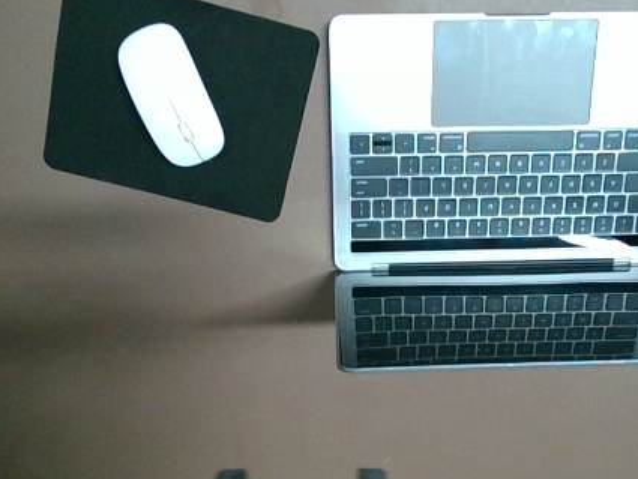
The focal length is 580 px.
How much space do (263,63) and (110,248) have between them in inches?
8.23

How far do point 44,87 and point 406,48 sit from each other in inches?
11.74

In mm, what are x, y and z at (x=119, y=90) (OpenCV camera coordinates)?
(-164, -121, 493)

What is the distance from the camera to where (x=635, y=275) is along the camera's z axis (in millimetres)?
490

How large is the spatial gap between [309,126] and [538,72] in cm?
19.3

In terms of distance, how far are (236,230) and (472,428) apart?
29.9cm

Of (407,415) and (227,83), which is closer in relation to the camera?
(227,83)

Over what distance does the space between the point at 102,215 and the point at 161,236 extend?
0.05 m

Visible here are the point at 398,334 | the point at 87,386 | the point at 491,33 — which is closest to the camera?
the point at 398,334

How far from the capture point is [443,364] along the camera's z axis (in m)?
0.32

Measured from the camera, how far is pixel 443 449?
563 millimetres

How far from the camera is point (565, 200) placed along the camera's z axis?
19.86 inches

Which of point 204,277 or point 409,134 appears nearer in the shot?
point 409,134

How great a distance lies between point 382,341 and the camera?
1.158 feet

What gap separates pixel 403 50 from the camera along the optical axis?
47.9 centimetres

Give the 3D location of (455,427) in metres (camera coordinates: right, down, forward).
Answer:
(0.135, 0.185, 0.558)

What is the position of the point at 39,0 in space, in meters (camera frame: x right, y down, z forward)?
(-0.221, -0.188, 0.480)

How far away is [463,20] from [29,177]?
0.39 m

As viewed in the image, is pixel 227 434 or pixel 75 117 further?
pixel 227 434

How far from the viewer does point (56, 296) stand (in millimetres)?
532

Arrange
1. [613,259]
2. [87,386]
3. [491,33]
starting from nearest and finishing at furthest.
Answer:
[491,33] → [613,259] → [87,386]

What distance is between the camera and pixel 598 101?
0.49 meters

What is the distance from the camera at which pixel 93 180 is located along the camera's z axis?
0.51 metres
